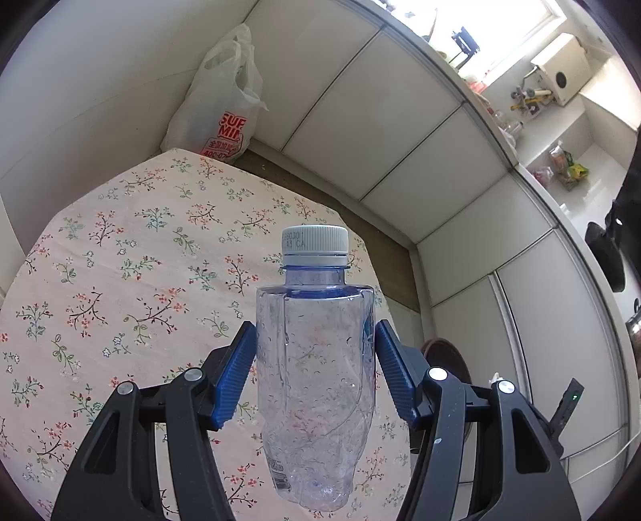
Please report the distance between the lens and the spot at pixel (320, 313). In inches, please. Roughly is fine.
Roughly 4 in.
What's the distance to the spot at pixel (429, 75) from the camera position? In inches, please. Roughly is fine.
Roughly 24 in.
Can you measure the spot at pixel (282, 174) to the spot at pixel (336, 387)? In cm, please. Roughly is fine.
Roughly 100 cm.
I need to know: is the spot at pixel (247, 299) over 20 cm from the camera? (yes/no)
Yes.
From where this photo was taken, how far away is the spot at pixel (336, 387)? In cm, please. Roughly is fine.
Roughly 10 cm.
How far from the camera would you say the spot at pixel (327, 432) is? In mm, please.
Roughly 97 mm.
